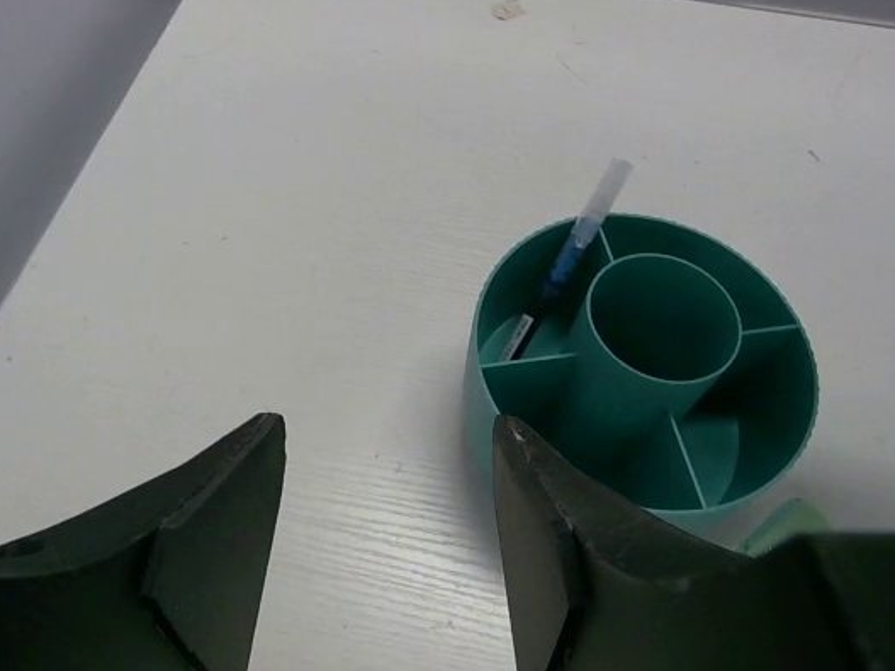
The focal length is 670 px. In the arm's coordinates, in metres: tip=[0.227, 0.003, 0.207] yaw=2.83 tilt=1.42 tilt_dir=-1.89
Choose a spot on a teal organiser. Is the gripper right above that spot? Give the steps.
Teal organiser: at (629, 410)
Spot straight below the gripper: (377, 598)
Error right in the image ≈ 0.101 m
Error up in the image ≈ 0.058 m
Image right, in the arm's axes = (cos(yaw), sin(yaw)) = (cos(2.83), sin(2.83)) = (-0.952, 0.307)
Image up, in the arm's axes = (-sin(yaw), cos(yaw)) = (-0.307, -0.952)
Move = error right × image right + error up × image up = 0.101 × (-0.952, 0.307) + 0.058 × (-0.307, -0.952) = (-0.114, -0.024) m
Goal = tip + move = (0.227, 0.003) + (-0.114, -0.024) = (0.113, -0.021) m
Length of the move = √((-0.114)² + (-0.024)²) = 0.116 m
Lined up (within 0.02 m)? 0.116 ≥ 0.02, so no
